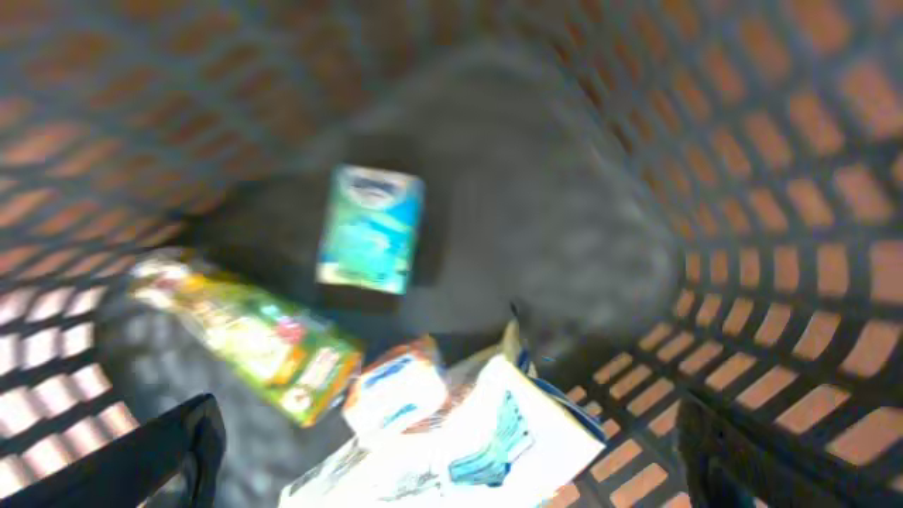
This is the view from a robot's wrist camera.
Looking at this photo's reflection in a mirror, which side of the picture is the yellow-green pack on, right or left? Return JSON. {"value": "right"}
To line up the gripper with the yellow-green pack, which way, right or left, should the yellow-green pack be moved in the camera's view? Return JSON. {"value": "right"}
